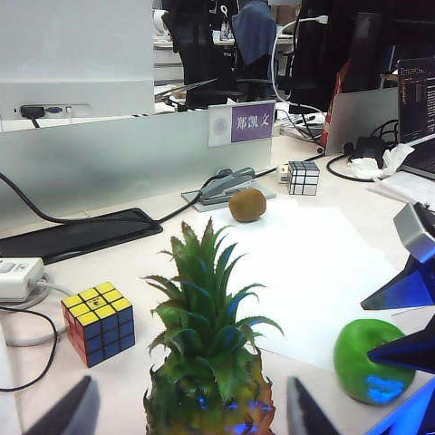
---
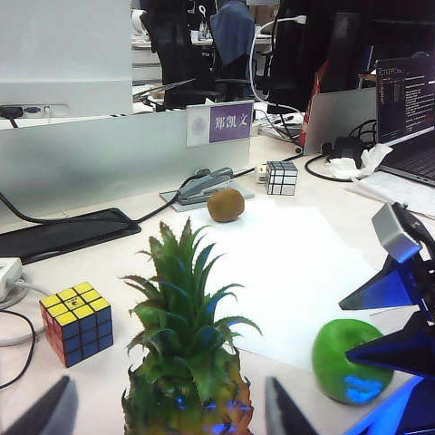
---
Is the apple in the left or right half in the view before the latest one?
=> right
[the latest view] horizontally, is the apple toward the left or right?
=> right
